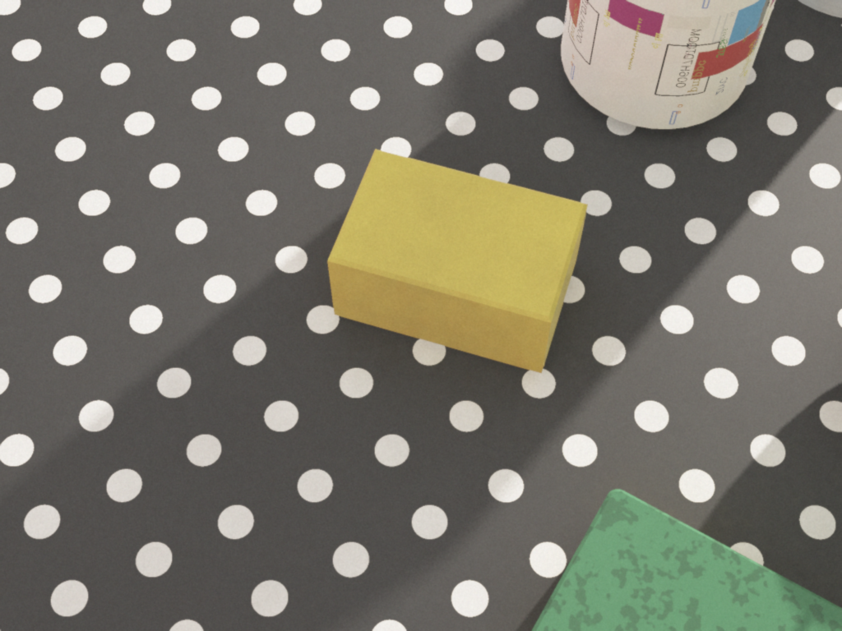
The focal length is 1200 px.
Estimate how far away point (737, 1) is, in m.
0.354
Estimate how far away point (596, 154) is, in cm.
40.5
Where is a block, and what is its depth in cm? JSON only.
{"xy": [456, 259], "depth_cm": 34.5}
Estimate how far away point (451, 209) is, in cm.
35.3
